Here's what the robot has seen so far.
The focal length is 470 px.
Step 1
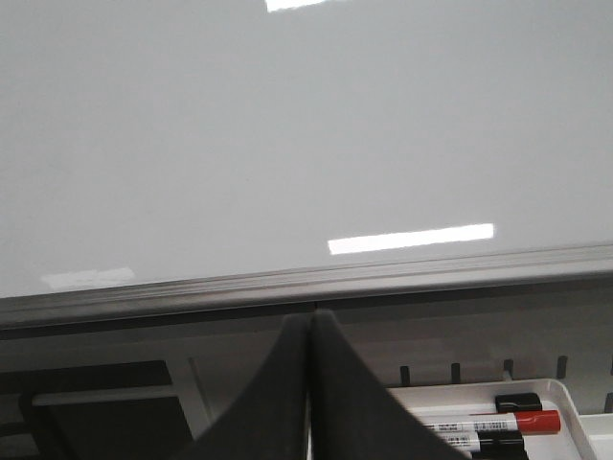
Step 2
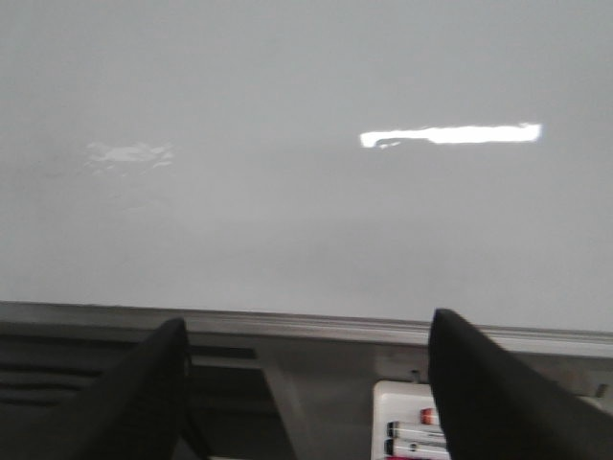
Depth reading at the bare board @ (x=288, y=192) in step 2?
34.2 centimeters.
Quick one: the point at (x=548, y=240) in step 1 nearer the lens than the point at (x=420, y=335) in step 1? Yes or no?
Yes.
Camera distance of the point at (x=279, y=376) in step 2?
46.7 centimeters.
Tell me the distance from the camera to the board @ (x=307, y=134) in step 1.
30.9 centimeters.
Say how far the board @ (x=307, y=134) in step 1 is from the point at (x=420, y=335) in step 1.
16.8 centimeters.
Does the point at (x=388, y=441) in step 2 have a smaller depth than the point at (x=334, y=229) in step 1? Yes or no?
No.
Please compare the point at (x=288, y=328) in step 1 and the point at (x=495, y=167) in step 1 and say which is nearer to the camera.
The point at (x=288, y=328) in step 1.
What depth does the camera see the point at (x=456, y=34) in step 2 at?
30.0 centimeters.
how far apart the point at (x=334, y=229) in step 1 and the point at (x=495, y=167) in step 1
10.6 centimeters.
